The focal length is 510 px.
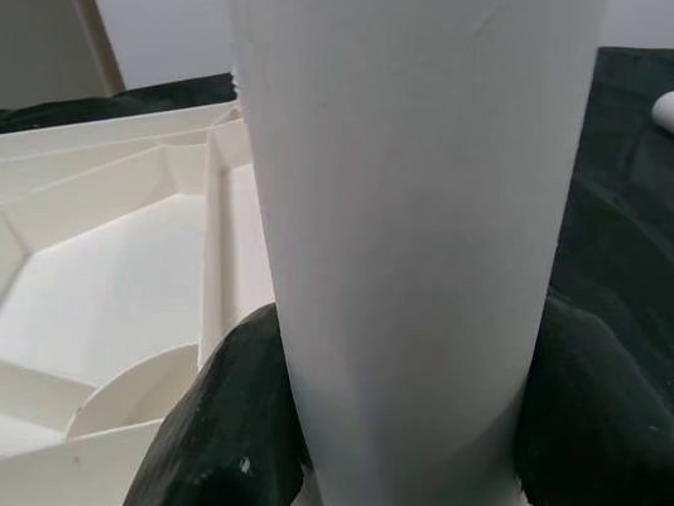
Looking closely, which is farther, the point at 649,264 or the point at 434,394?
the point at 649,264

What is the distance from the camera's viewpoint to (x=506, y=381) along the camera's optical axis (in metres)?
0.062

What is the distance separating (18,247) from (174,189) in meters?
0.089

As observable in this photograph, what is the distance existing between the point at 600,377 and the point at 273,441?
40 mm

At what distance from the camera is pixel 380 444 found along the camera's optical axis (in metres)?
0.063

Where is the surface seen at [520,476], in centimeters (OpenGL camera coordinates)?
(2.6, -3.2, -7.1)

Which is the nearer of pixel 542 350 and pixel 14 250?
pixel 542 350

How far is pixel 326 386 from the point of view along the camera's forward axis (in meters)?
0.062

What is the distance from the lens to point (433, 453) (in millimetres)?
63

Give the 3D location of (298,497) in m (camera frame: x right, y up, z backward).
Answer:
(-0.006, -0.036, -0.075)

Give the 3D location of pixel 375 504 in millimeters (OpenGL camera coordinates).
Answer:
(5, -34, -69)

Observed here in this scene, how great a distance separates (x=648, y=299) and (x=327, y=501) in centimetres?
20.5

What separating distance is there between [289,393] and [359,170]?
33mm

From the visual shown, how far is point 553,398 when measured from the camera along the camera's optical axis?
0.207 ft

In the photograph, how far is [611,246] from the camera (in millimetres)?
260

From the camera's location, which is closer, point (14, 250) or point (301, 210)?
point (301, 210)

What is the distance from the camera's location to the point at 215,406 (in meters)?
0.061

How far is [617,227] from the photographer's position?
0.275 metres

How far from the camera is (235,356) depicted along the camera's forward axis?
0.068m

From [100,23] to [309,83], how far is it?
0.629 metres
